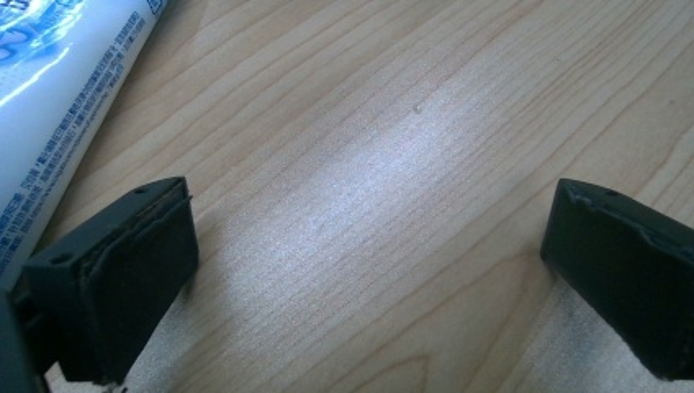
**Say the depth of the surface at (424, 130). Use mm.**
~114 mm.

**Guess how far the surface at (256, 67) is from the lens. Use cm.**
~12.1 cm.

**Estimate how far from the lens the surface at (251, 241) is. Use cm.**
~9.8 cm.

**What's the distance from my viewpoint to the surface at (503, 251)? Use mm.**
~99 mm.

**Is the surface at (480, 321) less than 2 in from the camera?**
No.

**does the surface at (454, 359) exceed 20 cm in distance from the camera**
No.

